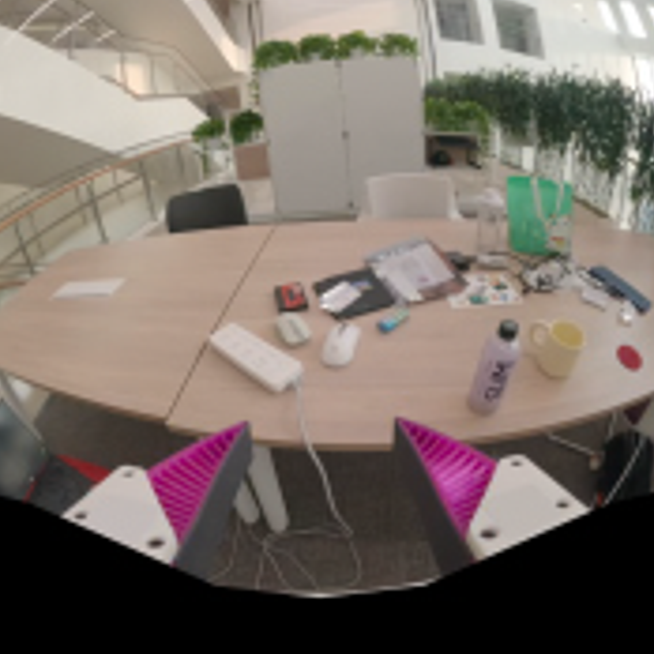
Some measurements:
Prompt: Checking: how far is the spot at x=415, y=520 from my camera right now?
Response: 126.8 centimeters

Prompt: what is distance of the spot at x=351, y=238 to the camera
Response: 116.9 centimeters

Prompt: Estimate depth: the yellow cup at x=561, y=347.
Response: 50.8 centimeters

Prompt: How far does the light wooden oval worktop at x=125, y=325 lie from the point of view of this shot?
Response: 82.7 centimeters

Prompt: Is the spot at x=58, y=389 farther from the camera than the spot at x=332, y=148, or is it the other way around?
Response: the spot at x=332, y=148

